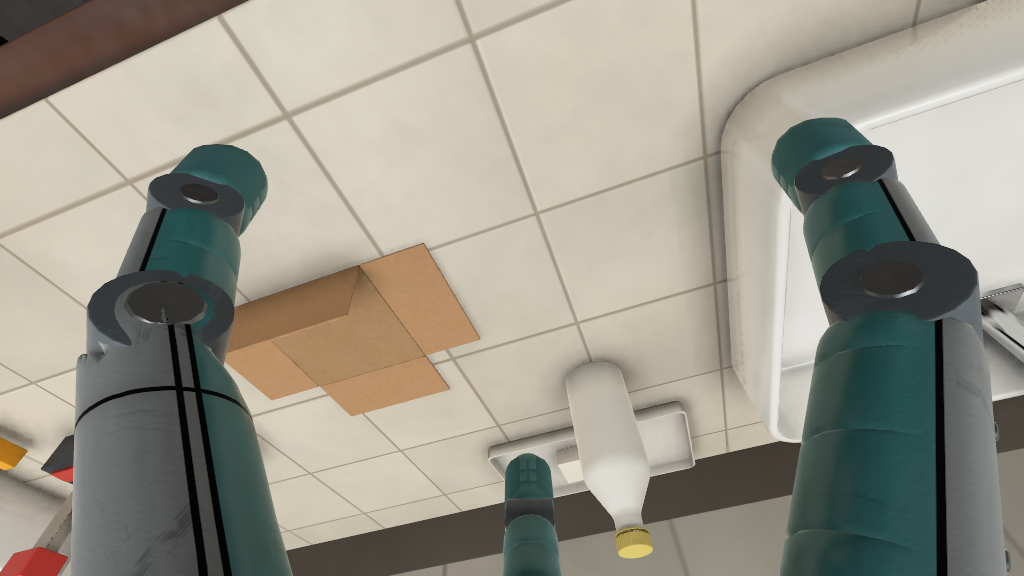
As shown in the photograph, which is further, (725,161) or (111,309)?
(725,161)

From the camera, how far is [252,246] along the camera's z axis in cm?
41.1

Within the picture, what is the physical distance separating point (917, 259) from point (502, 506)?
1.654 metres

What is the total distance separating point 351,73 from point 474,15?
96 mm

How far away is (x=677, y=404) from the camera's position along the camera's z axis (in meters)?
0.596

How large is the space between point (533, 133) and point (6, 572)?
28.91 inches

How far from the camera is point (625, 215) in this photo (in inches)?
16.25

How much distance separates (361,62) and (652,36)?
0.206 metres

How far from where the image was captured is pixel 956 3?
0.316m

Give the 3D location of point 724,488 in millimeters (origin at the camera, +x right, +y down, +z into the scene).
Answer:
(634, 598, 1346)

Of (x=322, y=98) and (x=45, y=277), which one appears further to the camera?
(x=45, y=277)

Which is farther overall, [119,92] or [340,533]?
[340,533]

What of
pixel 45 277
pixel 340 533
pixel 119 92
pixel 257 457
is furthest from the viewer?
pixel 340 533

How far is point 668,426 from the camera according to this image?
64.1cm

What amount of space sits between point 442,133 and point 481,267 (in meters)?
0.136

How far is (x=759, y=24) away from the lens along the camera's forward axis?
0.318 metres

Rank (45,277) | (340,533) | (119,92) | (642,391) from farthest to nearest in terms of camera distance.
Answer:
1. (340,533)
2. (642,391)
3. (45,277)
4. (119,92)

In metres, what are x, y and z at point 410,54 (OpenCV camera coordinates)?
(-0.071, -0.164, 0.317)

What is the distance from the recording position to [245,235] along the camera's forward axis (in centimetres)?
40.3

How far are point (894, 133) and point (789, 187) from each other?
0.379 meters

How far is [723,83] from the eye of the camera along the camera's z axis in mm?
342

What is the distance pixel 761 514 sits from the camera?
2.265ft

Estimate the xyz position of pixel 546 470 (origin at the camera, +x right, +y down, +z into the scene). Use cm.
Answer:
(1.3, 7.0, 17.3)
